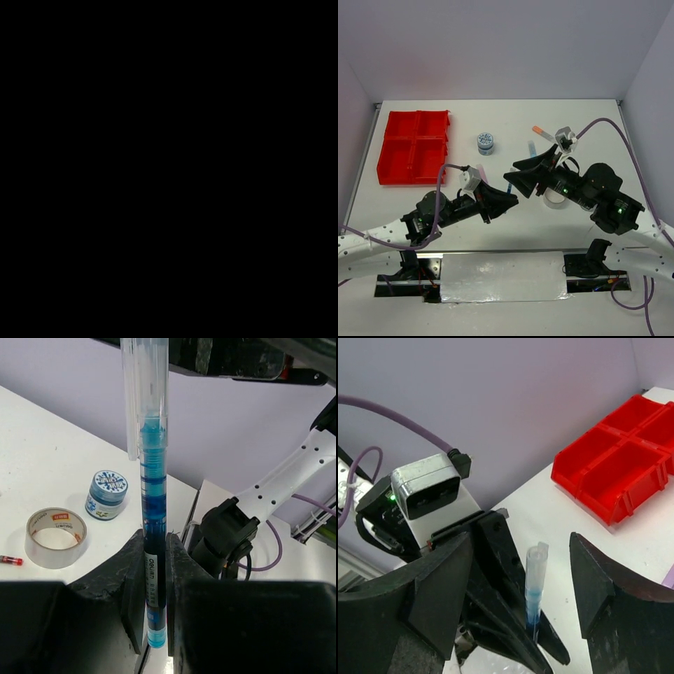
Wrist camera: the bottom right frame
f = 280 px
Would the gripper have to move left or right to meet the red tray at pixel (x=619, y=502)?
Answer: Looks like right.
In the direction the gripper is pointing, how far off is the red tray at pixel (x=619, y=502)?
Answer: Estimated 26.3 centimeters.
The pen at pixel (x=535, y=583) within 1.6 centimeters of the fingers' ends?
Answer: no
